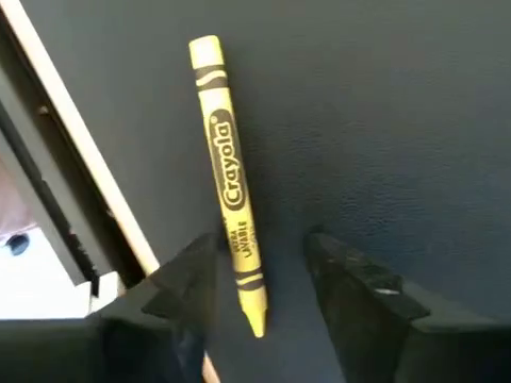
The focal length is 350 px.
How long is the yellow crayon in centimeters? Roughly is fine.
about 9 cm
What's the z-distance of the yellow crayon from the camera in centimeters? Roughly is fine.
about 9 cm
